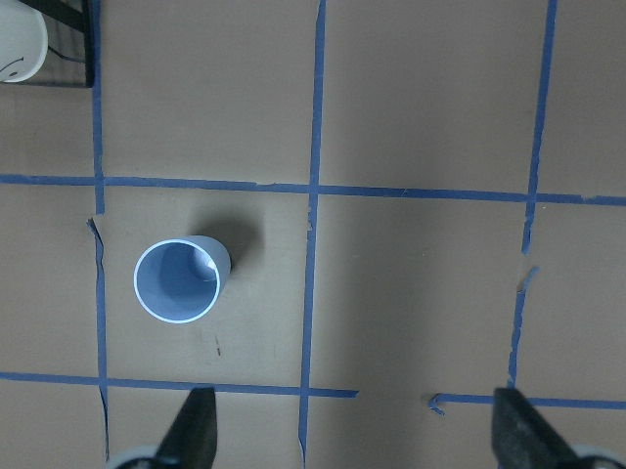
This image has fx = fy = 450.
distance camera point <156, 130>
501 millimetres
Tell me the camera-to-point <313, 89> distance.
492 millimetres
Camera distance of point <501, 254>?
512 millimetres
